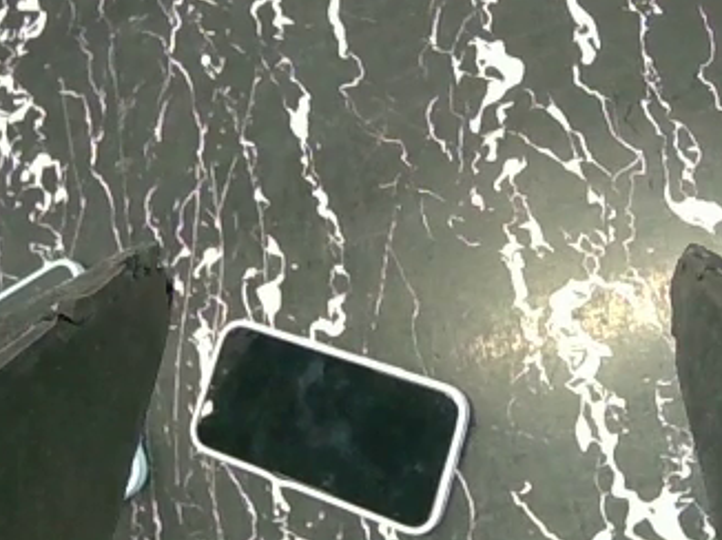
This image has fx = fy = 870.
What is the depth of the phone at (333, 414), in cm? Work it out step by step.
True size: about 7.7 cm
Edges: (307, 495), (354, 354)
Size in pixels = sqrt((354 - 307)^2 + (495 - 354)^2) = 149 px
Depth = focal length * true size / size in pixels = 870 * 7.7 / 149 = 45.0 cm
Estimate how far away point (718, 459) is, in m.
0.124
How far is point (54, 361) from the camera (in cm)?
10.5
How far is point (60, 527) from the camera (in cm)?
10.7
